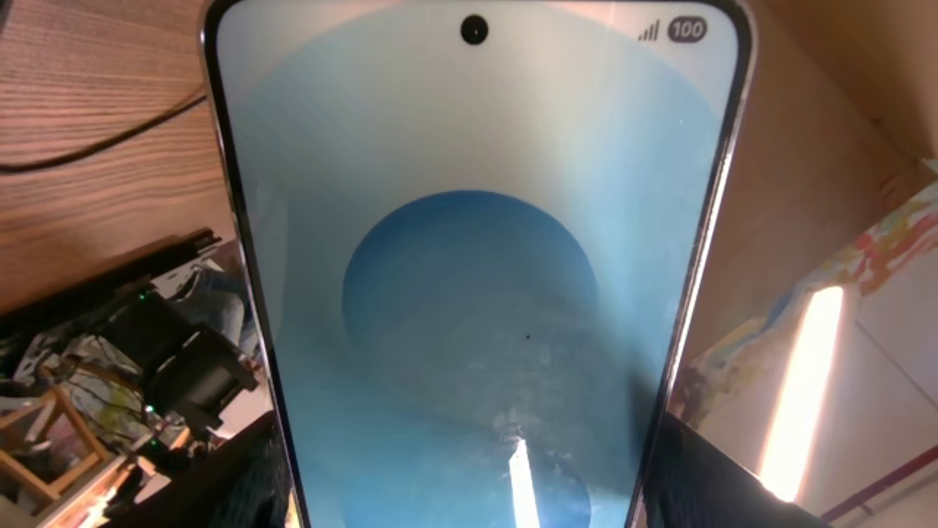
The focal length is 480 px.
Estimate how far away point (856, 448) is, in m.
2.06
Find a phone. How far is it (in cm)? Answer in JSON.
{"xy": [477, 145], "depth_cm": 6.6}
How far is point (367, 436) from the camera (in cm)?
8.3
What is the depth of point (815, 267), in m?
0.91
